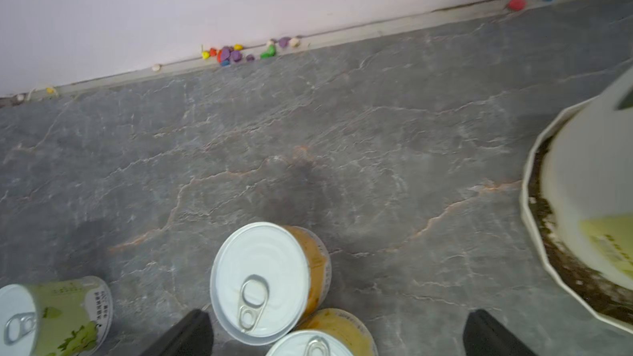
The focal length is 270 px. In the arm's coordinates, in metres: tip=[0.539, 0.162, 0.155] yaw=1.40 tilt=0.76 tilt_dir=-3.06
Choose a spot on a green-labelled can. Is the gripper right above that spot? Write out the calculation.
Green-labelled can: at (41, 324)
Going straight down, the gripper lands at: (374, 284)
Gap right in the image ≈ -0.272 m
Gap up in the image ≈ -0.033 m
Image right, in the arm's axes = (cos(yaw), sin(yaw)) = (cos(1.40), sin(1.40)) = (0.170, 0.985)
Image up, in the arm's axes = (-sin(yaw), cos(yaw)) = (-0.985, 0.170)
Move = gap right * image right + gap up * image up = -0.272 * (0.170, 0.985) + (-0.033) * (-0.985, 0.170) = (-0.014, -0.274) m
Goal = tip + move = (0.539, 0.162) + (-0.014, -0.274) = (0.525, -0.112) m
Distance to move = sqrt((-0.014)^2 + (-0.274)^2) = 0.274 m
Lined up (within 0.02 m)? 0.274 >= 0.02, so no
